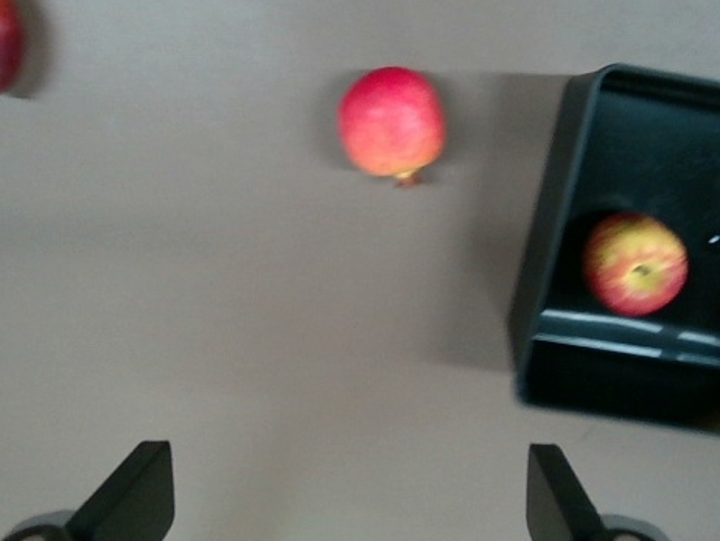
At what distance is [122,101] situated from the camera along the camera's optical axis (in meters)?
0.481

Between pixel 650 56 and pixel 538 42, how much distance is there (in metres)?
0.086

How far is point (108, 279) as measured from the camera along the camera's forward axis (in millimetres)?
536

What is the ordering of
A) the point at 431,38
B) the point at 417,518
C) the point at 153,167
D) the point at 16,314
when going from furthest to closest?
the point at 417,518 > the point at 16,314 > the point at 153,167 > the point at 431,38

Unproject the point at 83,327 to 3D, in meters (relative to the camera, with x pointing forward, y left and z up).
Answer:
(0.554, 0.249, -0.051)

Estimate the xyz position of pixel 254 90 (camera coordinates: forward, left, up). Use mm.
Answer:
(469, 82, 140)

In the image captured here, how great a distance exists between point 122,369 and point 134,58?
0.277 m

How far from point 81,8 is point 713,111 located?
49.1 cm

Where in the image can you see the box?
(694,179)

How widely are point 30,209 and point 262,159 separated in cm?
20.6

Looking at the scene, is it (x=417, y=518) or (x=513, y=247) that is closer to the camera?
(x=513, y=247)

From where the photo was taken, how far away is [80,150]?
49.7 centimetres

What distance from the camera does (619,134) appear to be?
46.0cm

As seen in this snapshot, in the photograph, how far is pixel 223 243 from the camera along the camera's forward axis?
51.6 centimetres

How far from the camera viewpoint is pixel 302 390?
22.01 inches

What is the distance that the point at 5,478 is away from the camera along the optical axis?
2.030ft

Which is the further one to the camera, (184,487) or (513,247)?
(184,487)

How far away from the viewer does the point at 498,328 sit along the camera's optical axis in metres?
0.524
